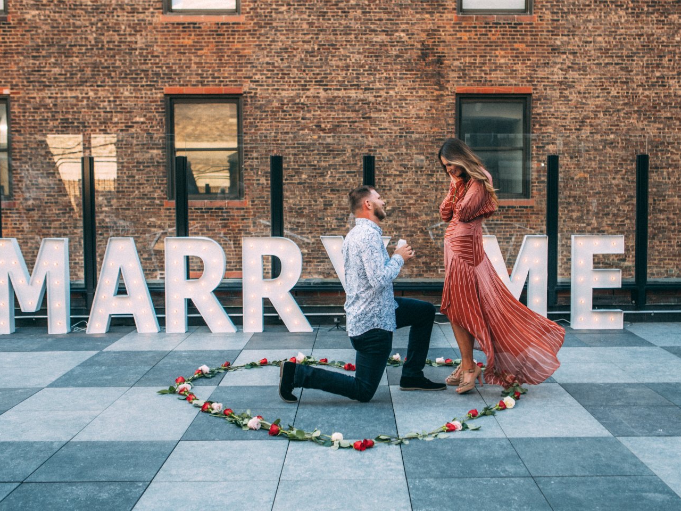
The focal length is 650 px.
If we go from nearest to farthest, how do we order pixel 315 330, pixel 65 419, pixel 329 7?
pixel 65 419, pixel 315 330, pixel 329 7

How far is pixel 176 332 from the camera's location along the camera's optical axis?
8106mm

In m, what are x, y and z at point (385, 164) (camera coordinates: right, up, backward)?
(0.62, 1.24, -8.89)

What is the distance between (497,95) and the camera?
12.3m

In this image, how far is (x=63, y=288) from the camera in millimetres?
8112

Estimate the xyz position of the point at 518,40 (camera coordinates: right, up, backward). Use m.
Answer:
(3.36, 4.04, -12.26)

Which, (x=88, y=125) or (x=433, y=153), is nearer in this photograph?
(x=433, y=153)

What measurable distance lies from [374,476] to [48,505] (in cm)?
168

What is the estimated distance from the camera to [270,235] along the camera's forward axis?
29.0 ft

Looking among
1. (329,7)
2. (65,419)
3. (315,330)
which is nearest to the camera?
(65,419)

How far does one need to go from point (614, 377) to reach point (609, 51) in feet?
27.9

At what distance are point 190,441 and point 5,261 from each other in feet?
16.7

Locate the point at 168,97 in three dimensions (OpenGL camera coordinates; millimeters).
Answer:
(-3245, 2984, -12361)

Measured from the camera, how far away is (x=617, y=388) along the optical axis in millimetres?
5365

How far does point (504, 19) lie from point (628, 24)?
2312 mm

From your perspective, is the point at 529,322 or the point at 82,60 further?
the point at 82,60

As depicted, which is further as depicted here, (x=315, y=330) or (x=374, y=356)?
(x=315, y=330)

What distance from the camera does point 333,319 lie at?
343 inches

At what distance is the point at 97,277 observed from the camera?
8970 millimetres

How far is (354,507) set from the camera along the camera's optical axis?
324cm

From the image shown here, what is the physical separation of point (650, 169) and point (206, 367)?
6.50 metres

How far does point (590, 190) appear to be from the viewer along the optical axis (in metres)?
8.75

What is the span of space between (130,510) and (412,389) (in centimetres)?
270
